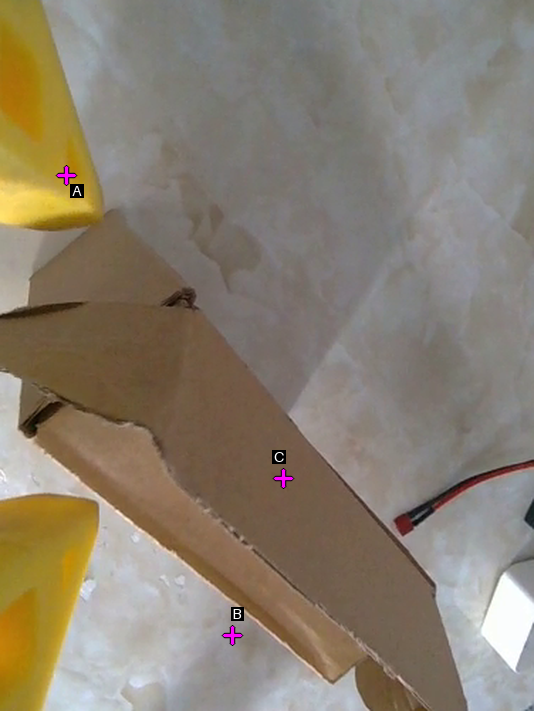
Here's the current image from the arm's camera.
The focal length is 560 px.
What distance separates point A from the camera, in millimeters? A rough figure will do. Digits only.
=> 77
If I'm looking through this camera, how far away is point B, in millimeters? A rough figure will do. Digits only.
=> 383
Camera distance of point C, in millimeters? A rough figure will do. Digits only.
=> 134
